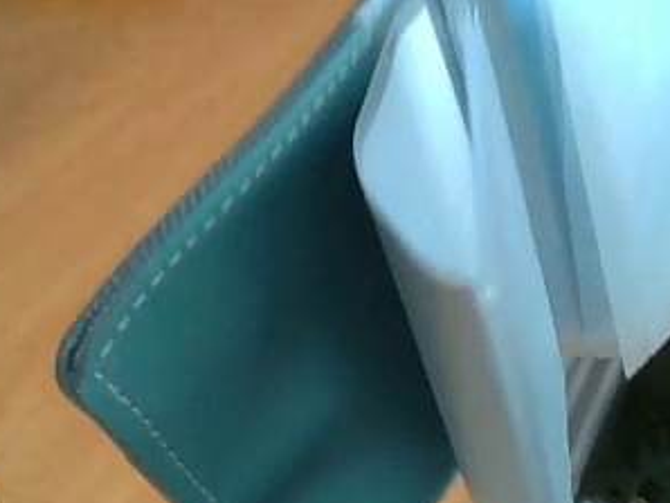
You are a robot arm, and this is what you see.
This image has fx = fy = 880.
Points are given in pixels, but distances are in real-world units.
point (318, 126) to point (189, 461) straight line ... 4.6 cm
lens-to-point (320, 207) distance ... 11.6 cm
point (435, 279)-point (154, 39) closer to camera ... Point (435, 279)
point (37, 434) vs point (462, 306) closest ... Point (462, 306)
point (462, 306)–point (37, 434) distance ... 36.5 cm
